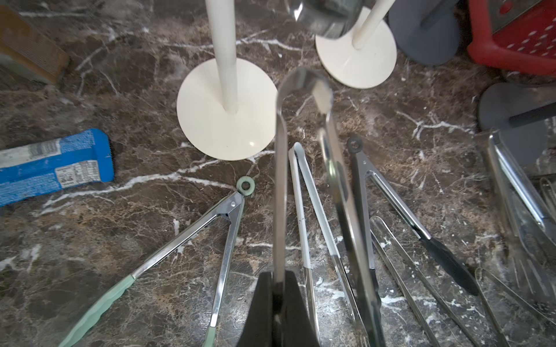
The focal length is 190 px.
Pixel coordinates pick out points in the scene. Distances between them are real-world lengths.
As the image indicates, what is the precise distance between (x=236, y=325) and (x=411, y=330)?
23.4 centimetres

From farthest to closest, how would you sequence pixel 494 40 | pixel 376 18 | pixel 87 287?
pixel 494 40, pixel 376 18, pixel 87 287

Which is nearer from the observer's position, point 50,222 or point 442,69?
point 50,222

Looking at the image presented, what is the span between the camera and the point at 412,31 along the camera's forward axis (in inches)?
13.11

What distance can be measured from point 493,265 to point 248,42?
48.5 cm

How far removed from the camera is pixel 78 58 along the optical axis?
0.250 meters

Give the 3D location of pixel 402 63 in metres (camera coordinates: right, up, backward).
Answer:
(0.213, 0.171, -0.325)

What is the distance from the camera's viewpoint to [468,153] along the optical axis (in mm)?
318

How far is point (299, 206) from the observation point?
0.249m

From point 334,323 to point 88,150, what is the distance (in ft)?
1.174

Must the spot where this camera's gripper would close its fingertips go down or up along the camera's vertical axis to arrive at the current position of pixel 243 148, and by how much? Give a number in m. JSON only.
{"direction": "up", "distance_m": 0.082}

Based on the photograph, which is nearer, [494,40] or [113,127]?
[113,127]

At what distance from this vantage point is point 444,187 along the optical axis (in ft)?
0.991

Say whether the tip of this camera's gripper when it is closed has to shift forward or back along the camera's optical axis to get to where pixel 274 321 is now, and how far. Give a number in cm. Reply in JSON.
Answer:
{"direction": "back", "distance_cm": 2.5}

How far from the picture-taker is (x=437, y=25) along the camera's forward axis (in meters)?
0.343

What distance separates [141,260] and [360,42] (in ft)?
1.350

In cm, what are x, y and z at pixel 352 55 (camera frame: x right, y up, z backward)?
(12.2, 17.5, -30.8)

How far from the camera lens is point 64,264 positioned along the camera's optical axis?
0.216m

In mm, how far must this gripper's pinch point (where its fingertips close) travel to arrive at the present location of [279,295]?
17

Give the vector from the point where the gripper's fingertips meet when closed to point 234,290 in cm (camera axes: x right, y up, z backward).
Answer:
(-5.1, -8.4, -14.2)

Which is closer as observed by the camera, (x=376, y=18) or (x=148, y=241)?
(x=148, y=241)

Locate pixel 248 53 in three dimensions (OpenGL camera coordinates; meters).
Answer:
(-0.040, 0.164, -0.286)

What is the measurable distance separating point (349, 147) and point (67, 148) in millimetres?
347

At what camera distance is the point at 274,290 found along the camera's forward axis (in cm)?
7.9

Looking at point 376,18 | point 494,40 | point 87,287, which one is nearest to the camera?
point 87,287

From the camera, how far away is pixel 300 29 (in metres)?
0.305

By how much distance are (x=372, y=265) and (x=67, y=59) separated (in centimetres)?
46.2
